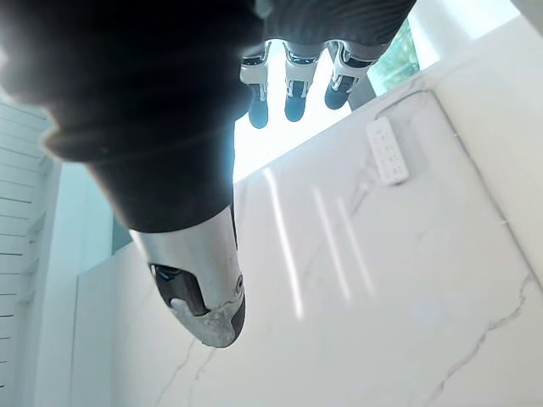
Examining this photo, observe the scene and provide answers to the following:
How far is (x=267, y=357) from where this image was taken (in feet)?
2.729

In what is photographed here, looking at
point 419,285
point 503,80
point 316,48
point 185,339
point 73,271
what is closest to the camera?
point 316,48

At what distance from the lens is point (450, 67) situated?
2.089ft

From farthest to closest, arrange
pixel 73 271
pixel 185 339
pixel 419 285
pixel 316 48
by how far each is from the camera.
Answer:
1. pixel 73 271
2. pixel 185 339
3. pixel 419 285
4. pixel 316 48

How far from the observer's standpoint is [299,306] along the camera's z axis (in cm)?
82.7

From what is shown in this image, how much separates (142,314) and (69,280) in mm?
623

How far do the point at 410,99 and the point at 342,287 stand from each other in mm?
612

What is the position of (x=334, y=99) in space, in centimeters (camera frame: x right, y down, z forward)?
(5.2, -8.4, 19.0)

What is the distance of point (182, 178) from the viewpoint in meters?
0.061

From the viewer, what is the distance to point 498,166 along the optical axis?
597mm

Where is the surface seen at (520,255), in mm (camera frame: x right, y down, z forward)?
(592, 100, 585)

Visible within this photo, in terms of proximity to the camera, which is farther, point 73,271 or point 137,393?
point 73,271

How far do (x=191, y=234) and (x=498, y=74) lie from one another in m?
0.705

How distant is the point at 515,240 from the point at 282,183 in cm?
67.7

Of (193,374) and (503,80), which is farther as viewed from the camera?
(193,374)

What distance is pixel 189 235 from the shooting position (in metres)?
0.068

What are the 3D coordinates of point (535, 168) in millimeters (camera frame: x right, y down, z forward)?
(512, -84, 475)

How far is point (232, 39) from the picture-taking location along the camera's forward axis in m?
0.059

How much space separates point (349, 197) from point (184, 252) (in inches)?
32.05

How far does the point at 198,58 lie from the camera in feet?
0.174

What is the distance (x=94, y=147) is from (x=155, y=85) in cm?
1.8

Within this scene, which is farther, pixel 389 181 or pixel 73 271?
pixel 73 271

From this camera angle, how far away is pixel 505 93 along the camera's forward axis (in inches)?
19.53
